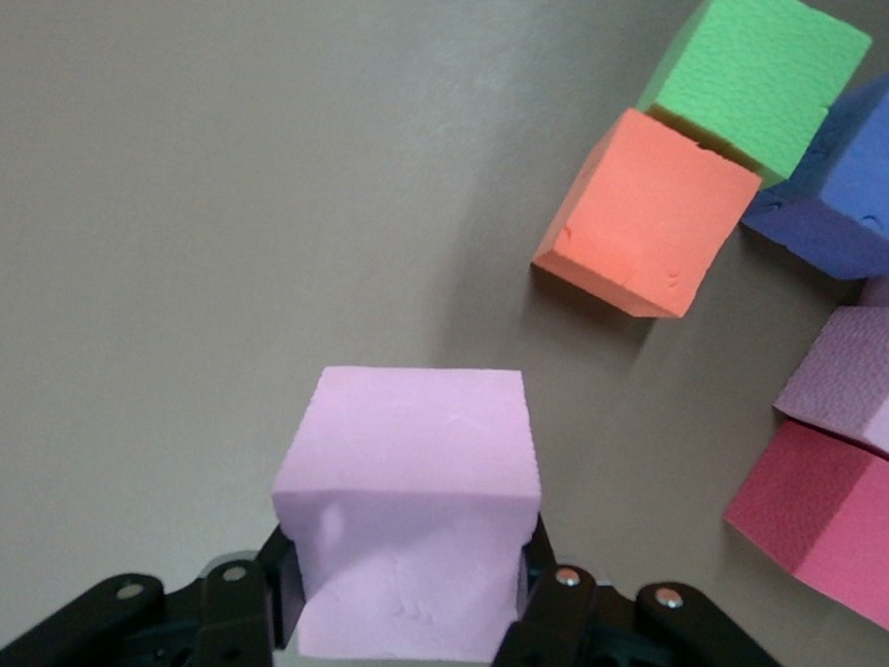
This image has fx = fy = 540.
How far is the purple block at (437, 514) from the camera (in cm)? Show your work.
Physical size ~ 6.1 cm
Opposite edges: (275, 511), (535, 516)
Apparent size = sqrt((535 - 275)**2 + (516 - 511)**2) = 260 px
Depth = focal length * physical size / apparent size = 540 * 6.1 / 260 = 12.7 cm
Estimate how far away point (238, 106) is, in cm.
26.3
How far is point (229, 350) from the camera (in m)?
0.27
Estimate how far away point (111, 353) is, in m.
0.27
